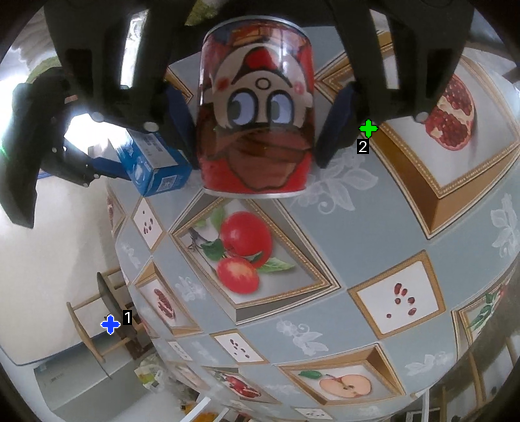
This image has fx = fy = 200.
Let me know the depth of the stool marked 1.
101.9 centimetres

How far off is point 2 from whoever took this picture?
7.3 centimetres

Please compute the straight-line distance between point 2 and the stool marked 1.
173.3 centimetres

